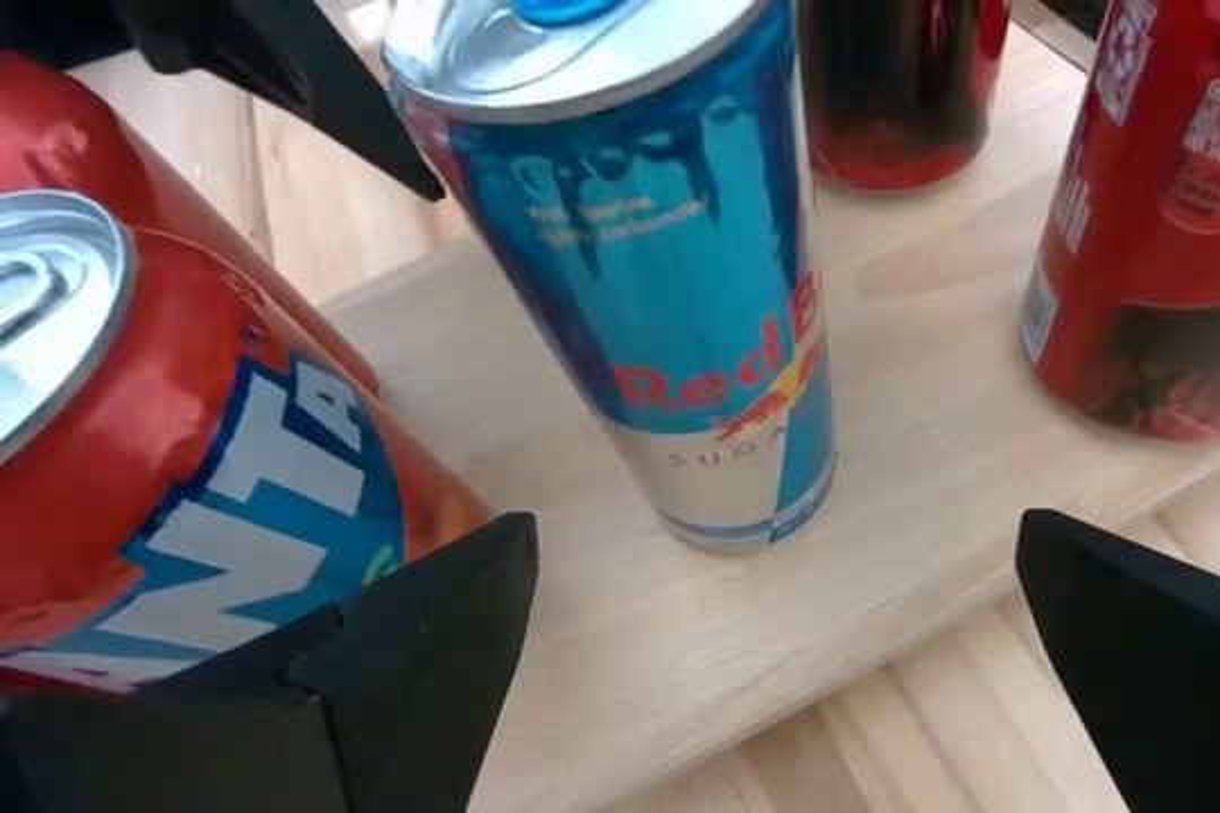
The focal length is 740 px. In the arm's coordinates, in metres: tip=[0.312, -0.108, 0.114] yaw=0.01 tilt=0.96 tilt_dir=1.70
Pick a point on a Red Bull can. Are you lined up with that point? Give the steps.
Red Bull can: pixel (599, 111)
Going straight down, the gripper lands at: (816, 675)
Error right in the picture: about -0.014 m
Error up in the picture: about 0.025 m
Picture right, in the arm's axes = (cos(yaw), sin(yaw)) = (cos(0.01), sin(0.01)) = (1.000, 0.010)
Picture up, in the arm's axes = (-sin(yaw), cos(yaw)) = (-0.010, 1.000)
Move = error right * picture right + error up * picture up = -0.014 * (1.000, 0.010) + 0.025 * (-0.010, 1.000) = (-0.014, 0.025) m
New position = tip + move = (0.312, -0.108) + (-0.014, 0.025) = (0.298, -0.083) m
Length of the move = sqrt((-0.014)^2 + 0.025^2) = 0.029 m
Lined up (within 0.02 m)? 0.029 >= 0.02, so no
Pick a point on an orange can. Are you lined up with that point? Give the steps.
Orange can: pixel (222, 488)
Going straight down, the gripper lands at: (816, 675)
Error right in the picture: about -0.075 m
Error up in the picture: about 0.001 m
Picture right, in the arm's axes = (cos(yaw), sin(yaw)) = (cos(0.01), sin(0.01)) = (1.000, 0.010)
Picture up, in the arm's axes = (-sin(yaw), cos(yaw)) = (-0.010, 1.000)
Move = error right * picture right + error up * picture up = -0.075 * (1.000, 0.010) + 0.001 * (-0.010, 1.000) = (-0.075, 0.000) m
New position = tip + move = (0.312, -0.108) + (-0.075, 0.000) = (0.237, -0.108) m
Length of the move = sqrt((-0.075)^2 + 0.000^2) = 0.075 m
Lined up (within 0.02 m)? 0.075 >= 0.02, so no
